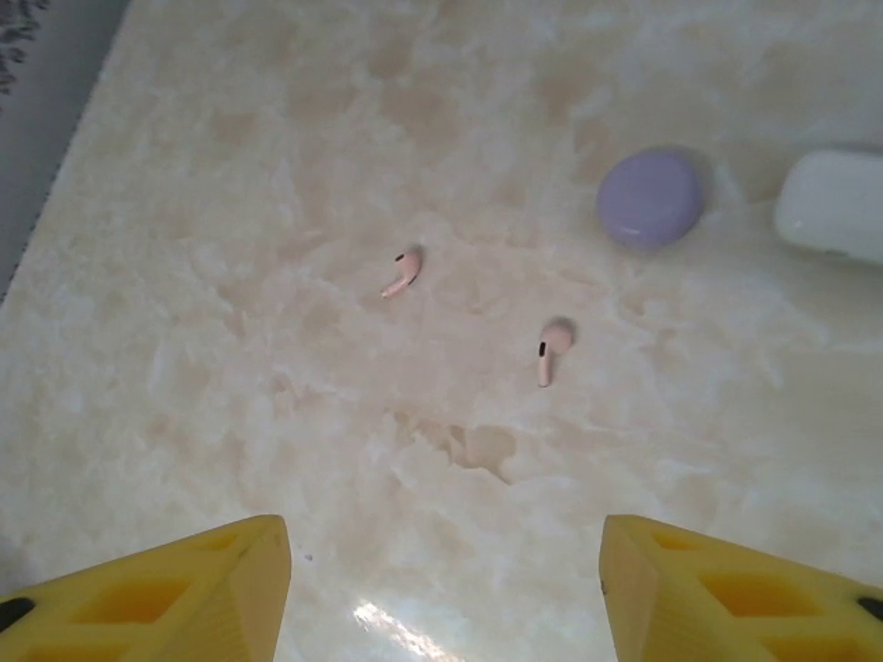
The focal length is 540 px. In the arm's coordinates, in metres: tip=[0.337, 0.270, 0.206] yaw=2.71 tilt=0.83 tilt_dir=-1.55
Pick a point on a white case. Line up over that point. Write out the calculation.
White case: at (832, 204)
Where the gripper would land: (613, 506)
Gap right in the picture ≈ 0.106 m
Gap up in the picture ≈ 0.125 m
Picture right, in the arm's axes = (cos(yaw), sin(yaw)) = (cos(2.71), sin(2.71)) = (-0.908, 0.418)
Picture up, in the arm's axes = (-sin(yaw), cos(yaw)) = (-0.418, -0.908)
Move = gap right × picture right + gap up × picture up = 0.106 × (-0.908, 0.418) + 0.125 × (-0.418, -0.908) = (-0.148, -0.069) m
New position = tip + move = (0.337, 0.270) + (-0.148, -0.069) = (0.189, 0.201) m
Distance to move = √((-0.148)² + (-0.069)²) = 0.163 m
Already lined up (within 0.02 m)? 0.163 ≥ 0.02, so no
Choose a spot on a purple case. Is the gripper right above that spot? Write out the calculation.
Purple case: at (650, 197)
Where the gripper would land: (613, 506)
Gap right in the picture ≈ 0.033 m
Gap up in the picture ≈ 0.145 m
Picture right, in the arm's axes = (cos(yaw), sin(yaw)) = (cos(2.71), sin(2.71)) = (-0.908, 0.418)
Picture up, in the arm's axes = (-sin(yaw), cos(yaw)) = (-0.418, -0.908)
Move = gap right × picture right + gap up × picture up = 0.033 × (-0.908, 0.418) + 0.145 × (-0.418, -0.908) = (-0.091, -0.118) m
New position = tip + move = (0.337, 0.270) + (-0.091, -0.118) = (0.246, 0.152) m
Distance to move = √((-0.091)² + (-0.118)²) = 0.149 m
Lined up (within 0.02 m)? 0.149 ≥ 0.02, so no
